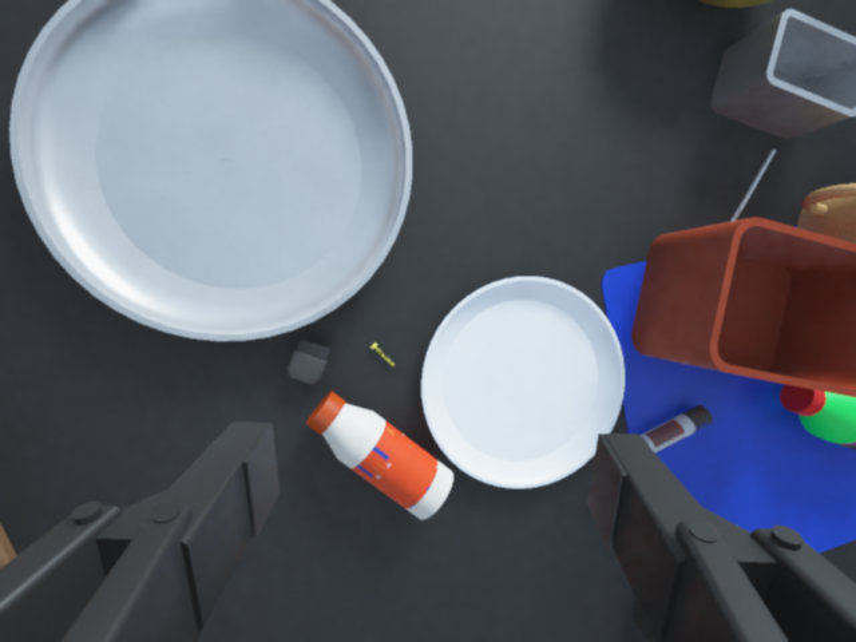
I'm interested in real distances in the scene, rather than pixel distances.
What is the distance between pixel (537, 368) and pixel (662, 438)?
Roughly 12.7cm

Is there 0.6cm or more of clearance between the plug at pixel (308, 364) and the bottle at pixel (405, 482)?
Yes

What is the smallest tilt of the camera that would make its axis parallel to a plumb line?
Roughly 10°

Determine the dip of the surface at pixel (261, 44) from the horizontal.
Roughly 2°

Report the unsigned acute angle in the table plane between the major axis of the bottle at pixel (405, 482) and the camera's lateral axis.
Roughly 40°

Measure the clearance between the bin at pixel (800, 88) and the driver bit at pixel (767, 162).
Roughly 1.4cm

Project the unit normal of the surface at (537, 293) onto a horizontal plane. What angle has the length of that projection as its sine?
Roughly 27°

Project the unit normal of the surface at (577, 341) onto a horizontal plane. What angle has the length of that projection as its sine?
Roughly 0°

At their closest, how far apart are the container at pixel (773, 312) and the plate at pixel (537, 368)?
Roughly 2.0cm

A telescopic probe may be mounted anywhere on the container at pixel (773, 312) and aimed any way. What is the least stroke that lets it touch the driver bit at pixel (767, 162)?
Roughly 2.0cm

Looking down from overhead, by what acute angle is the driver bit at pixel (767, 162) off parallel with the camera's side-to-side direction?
Roughly 59°

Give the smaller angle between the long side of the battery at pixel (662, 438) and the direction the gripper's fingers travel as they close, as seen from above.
Roughly 25°

